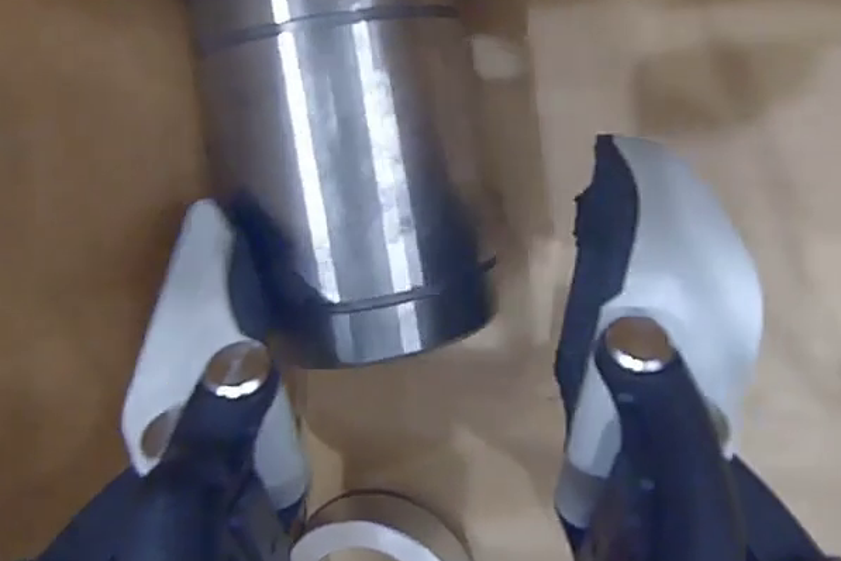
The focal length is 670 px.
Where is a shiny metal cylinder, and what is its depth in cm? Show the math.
Pixel: (335, 161)
Opposite edges: (208, 171), (479, 137)
Span in pixels = sqrt((479 - 208)**2 + (171 - 137)**2) = 273 px
Real span ~ 4.7 cm
Depth = focal length * real span / span in pixels = 670 * 4.7 / 273 = 11.5 cm
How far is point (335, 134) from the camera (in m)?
0.11
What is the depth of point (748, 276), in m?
0.09
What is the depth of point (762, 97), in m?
0.13
